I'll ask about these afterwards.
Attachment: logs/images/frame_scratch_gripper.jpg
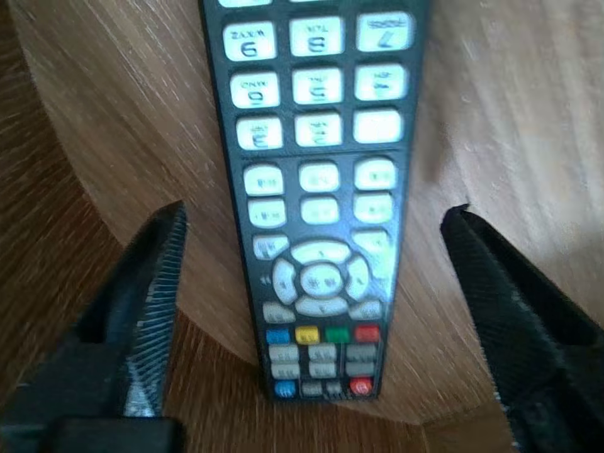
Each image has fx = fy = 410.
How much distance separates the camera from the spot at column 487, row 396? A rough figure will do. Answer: 8 inches
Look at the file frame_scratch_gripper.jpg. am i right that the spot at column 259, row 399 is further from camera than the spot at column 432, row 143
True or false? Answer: true
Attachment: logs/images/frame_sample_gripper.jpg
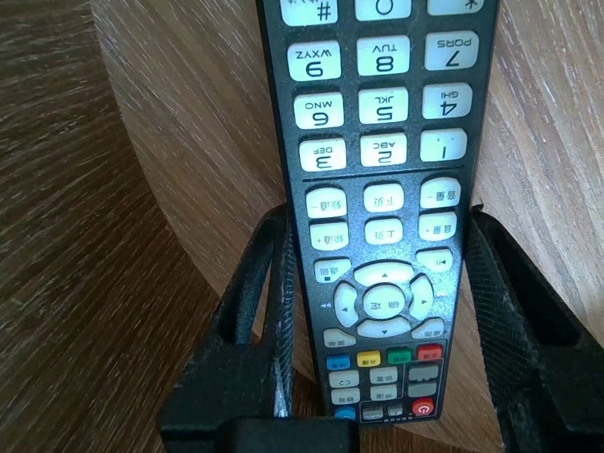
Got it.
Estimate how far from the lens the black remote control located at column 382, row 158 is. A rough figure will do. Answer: 4 inches
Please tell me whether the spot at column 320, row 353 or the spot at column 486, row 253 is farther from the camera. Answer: the spot at column 320, row 353
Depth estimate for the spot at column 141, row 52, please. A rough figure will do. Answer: 5 inches
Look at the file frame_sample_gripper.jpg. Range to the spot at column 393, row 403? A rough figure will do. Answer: 5 inches
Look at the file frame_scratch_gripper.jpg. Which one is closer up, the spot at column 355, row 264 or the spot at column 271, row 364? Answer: the spot at column 355, row 264
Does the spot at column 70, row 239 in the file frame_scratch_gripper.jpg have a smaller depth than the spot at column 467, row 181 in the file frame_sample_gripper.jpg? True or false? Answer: false
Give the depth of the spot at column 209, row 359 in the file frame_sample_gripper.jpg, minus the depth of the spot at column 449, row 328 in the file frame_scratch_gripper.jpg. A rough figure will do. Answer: -4 inches
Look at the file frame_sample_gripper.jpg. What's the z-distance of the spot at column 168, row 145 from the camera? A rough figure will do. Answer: 5 inches
